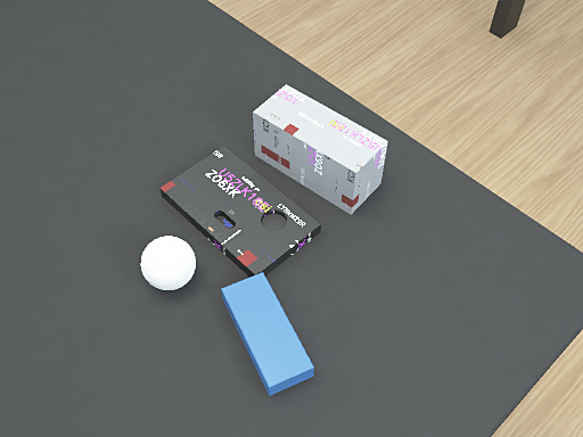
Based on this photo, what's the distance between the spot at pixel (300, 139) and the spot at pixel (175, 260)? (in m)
0.147

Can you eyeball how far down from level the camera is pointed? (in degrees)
53

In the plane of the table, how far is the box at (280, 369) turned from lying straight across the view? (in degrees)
64

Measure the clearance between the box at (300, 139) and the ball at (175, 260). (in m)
0.123

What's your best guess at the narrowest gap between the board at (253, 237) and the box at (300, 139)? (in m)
0.019

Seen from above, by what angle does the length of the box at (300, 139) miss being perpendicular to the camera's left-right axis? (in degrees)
52

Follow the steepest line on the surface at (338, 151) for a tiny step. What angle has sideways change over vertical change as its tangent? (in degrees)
90

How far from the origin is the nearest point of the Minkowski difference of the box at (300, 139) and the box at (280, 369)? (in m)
0.101

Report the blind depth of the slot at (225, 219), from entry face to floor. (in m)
0.007

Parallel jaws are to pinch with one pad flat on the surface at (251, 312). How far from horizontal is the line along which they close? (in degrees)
90

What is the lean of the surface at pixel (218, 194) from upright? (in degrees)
90

